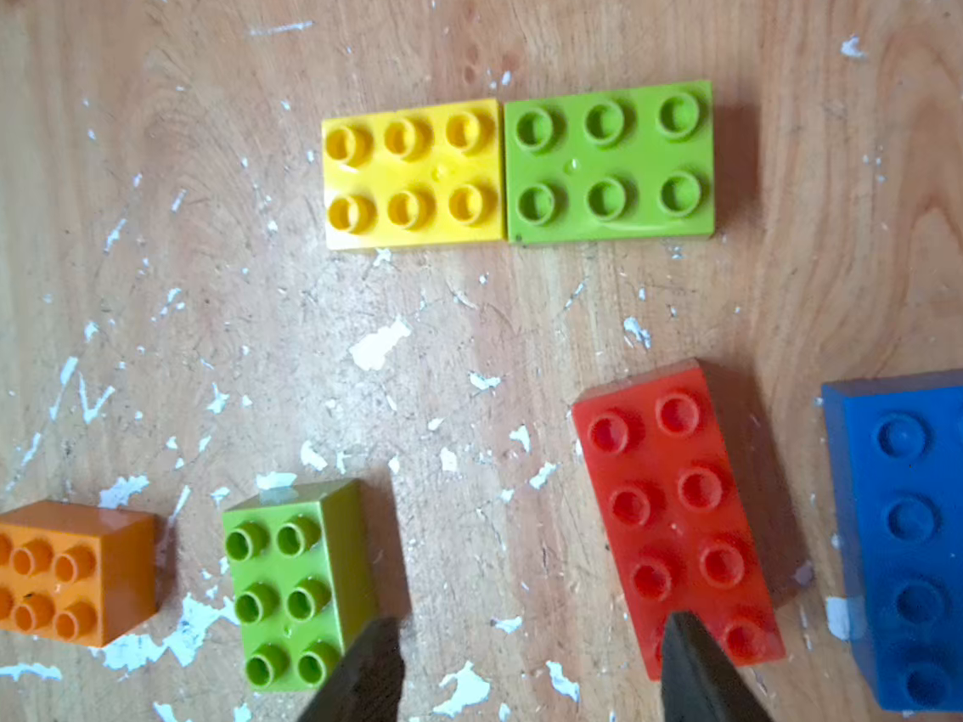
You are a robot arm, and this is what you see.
Question: Once the picture is given a quarter turn to the left, is the yellow brick @ (410, 173) positioned lower or higher than the lime brick @ (608, 160)?
Answer: lower

Question: To close the gap between the lime brick @ (608, 160) and the yellow brick @ (410, 173) by moving only the lime brick @ (608, 160), which way should the arm slide it in the image, left or right?
Answer: left

